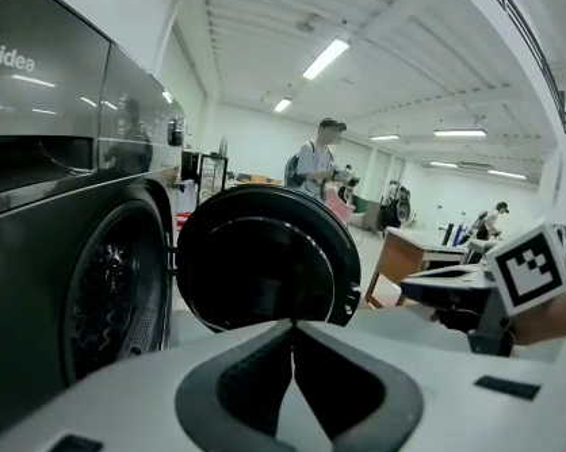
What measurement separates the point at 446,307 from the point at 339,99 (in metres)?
5.132

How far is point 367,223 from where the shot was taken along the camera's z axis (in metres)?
4.851

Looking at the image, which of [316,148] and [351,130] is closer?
[316,148]

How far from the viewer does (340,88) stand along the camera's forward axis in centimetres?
363.0

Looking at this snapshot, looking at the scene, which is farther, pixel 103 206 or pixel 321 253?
pixel 321 253

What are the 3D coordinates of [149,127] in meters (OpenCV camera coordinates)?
(-0.194, -0.140, 0.249)

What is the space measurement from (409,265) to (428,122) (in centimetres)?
442.5

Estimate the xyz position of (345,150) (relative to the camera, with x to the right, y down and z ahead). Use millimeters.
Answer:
(1632, -1960, 4980)

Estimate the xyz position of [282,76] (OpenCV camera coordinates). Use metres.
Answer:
(-0.035, -3.104, 3.659)

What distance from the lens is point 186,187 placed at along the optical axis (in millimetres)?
1481

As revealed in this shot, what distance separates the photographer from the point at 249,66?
11.328ft

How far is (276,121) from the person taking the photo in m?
4.966

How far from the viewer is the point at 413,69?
7.291 feet

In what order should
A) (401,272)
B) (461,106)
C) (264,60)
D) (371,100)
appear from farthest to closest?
(371,100) > (264,60) > (461,106) > (401,272)

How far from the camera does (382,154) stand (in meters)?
4.864

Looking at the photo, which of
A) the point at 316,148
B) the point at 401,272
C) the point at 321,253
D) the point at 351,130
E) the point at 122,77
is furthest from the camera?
the point at 351,130

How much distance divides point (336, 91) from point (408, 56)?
2011 mm

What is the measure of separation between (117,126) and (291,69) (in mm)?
4266

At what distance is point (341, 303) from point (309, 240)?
170 millimetres

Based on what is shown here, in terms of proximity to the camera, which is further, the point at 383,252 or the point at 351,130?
the point at 351,130

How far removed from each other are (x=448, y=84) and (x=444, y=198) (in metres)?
3.611

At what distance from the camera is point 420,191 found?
5066 mm

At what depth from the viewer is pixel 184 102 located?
10.217 feet
